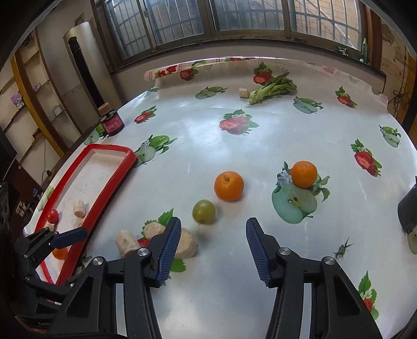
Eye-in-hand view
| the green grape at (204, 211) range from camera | 17.0 centimetres |
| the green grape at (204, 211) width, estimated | 2.7 centimetres |
